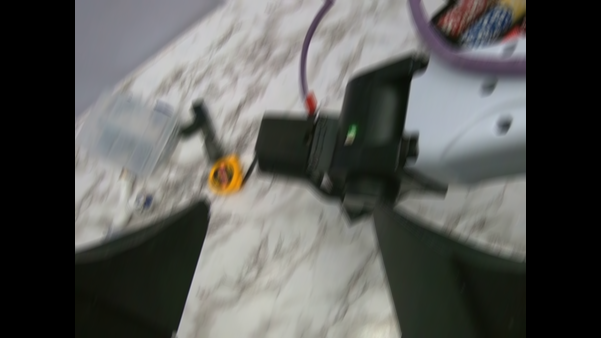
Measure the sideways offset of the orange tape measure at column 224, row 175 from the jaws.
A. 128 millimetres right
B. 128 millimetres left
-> B. 128 millimetres left
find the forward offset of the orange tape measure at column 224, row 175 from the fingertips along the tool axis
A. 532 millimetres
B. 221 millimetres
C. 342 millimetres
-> B. 221 millimetres
